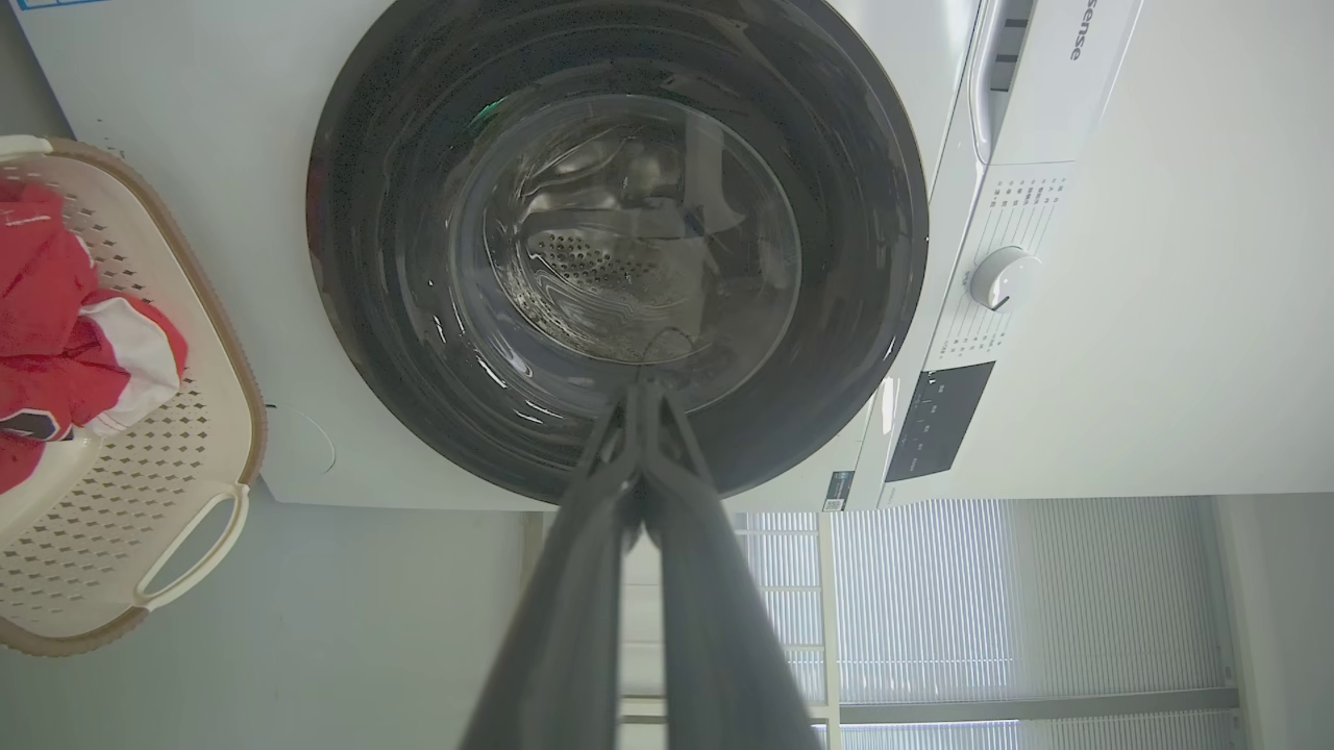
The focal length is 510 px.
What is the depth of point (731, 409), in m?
0.511
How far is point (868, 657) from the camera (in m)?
1.950
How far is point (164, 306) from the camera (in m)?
0.403
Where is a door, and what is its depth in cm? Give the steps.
Pixel: (396, 209)
Endpoints: (310, 251), (924, 251)
Size in the image = 924 - 310 = 614 px
Physical size: about 49.1 cm
Depth = focal length * physical size / size in the image = 510 * 49.1 / 614 = 40.8 cm
